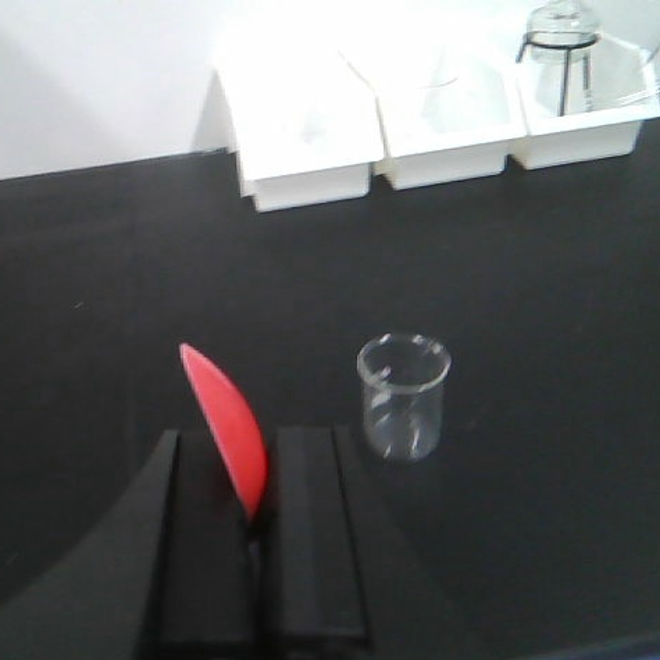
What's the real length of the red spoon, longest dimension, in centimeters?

2.5

